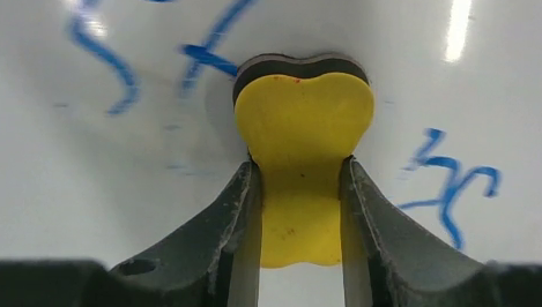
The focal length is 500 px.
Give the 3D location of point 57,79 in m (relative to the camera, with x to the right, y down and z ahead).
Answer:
(-0.058, -0.021, 0.140)

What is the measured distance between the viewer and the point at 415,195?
178 millimetres

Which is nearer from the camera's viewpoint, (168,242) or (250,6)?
(168,242)

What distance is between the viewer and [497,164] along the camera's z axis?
0.172 meters

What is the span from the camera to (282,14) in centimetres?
13.4

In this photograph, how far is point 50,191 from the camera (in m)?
0.163

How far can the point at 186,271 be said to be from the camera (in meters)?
0.073

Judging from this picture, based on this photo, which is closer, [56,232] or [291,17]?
[291,17]

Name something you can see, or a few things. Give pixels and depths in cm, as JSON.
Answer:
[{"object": "yellow eraser", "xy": [302, 140], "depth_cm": 13.9}]

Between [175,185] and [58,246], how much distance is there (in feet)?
0.157

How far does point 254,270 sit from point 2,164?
0.290ft

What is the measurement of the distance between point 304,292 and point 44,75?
0.126m

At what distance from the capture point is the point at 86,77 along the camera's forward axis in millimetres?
141

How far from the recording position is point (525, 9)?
138 mm

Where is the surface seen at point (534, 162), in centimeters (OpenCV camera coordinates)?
(9.5, 0.3, 17.3)

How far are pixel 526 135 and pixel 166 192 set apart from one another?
4.85 inches

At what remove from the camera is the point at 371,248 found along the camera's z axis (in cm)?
8.4

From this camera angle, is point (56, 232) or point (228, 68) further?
point (56, 232)
